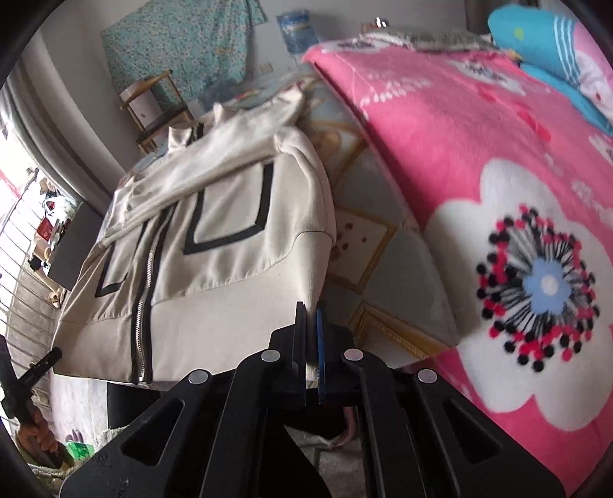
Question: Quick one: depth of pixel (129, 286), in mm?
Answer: Around 246 millimetres.

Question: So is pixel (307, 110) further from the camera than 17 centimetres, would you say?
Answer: Yes.

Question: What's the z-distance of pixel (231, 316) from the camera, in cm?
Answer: Roughly 19.0 centimetres.

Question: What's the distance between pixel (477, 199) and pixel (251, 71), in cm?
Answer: About 203.5 centimetres, straight-line.

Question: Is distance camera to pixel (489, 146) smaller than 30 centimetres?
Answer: Yes.

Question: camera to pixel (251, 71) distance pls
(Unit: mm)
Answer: About 1467 millimetres from the camera.

